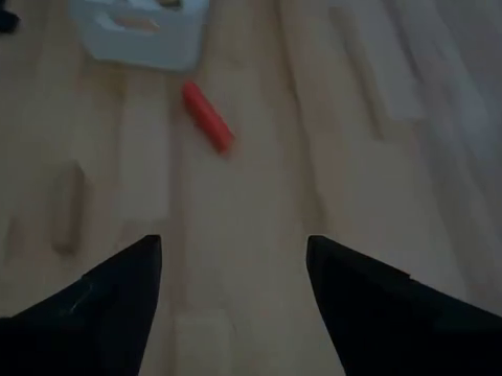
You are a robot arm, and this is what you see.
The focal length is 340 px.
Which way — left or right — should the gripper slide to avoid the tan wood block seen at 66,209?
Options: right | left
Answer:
right
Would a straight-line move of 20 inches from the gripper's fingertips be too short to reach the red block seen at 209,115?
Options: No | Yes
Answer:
No
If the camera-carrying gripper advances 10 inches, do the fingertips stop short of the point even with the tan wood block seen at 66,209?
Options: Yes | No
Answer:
No
